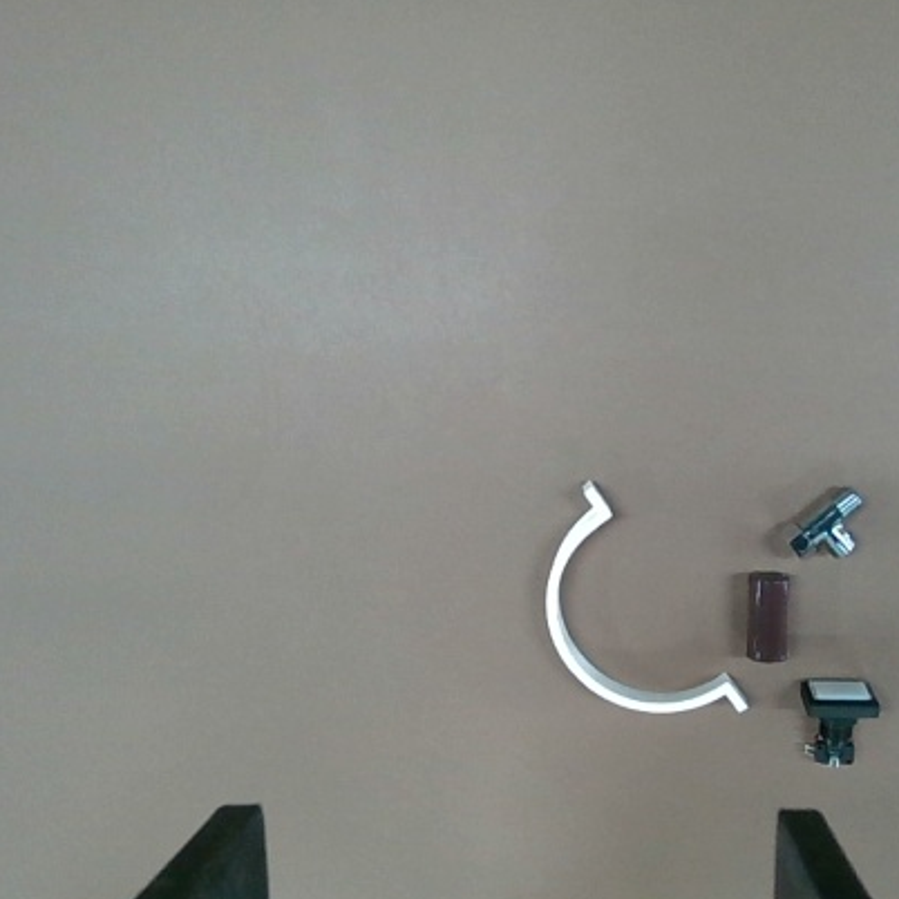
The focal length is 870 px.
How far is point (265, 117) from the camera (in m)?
0.602
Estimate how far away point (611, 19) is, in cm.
57.5
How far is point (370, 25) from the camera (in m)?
0.586
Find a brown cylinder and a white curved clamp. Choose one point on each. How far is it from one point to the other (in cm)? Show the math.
Brown cylinder: at (770, 589), depth ≈ 60.9 cm
White curved clamp: at (620, 694), depth ≈ 63.9 cm
Difference in the image plane ≈ 13.1 cm
Depth difference = 63.9 - 60.9 = 3.0 cm
Straight-line distance = sqrt(difference in the image plane^2 + depth difference^2) = sqrt(13.1^2 + 3.0^2) = 13.4 cm
